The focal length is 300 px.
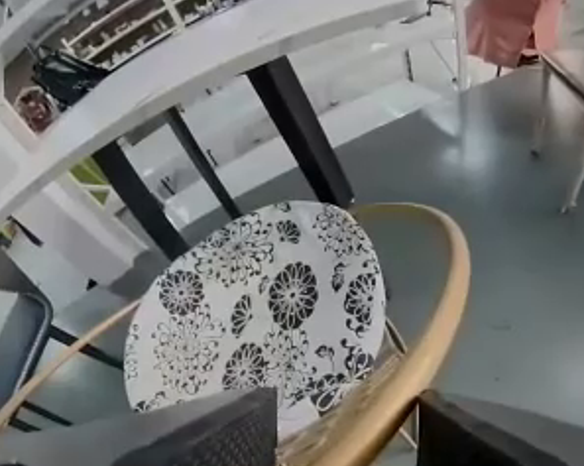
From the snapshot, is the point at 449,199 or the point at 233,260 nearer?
the point at 233,260

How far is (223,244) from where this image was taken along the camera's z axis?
536mm

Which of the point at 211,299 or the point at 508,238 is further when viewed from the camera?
the point at 508,238

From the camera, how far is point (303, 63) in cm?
137.0

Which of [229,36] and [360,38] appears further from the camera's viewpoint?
[360,38]

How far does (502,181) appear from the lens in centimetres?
88.3

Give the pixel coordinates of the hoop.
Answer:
(443,311)

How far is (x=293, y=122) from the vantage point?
0.460 meters

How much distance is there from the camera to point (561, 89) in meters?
1.065

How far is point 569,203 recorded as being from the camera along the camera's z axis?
685 millimetres

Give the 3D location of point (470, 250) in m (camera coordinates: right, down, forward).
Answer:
(0.528, 0.050, 0.781)

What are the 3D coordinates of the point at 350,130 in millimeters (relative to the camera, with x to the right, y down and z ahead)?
(320, -583, 1619)

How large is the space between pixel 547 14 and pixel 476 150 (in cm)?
115.4

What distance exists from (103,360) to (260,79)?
39.18 inches

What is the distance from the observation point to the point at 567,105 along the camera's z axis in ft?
3.223

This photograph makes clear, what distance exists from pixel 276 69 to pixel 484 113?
120.9 centimetres

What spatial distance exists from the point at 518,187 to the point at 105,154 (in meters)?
1.153

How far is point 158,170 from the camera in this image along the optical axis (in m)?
1.265
